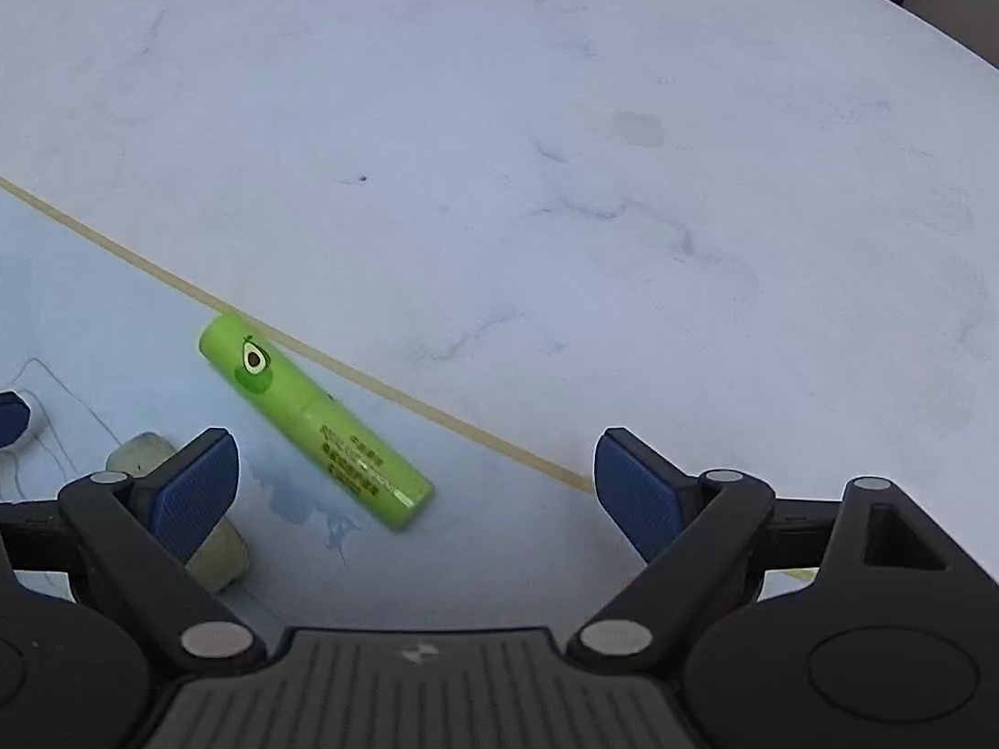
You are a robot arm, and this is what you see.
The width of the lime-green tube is 0.7 inches.
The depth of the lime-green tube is 7.1 inches.
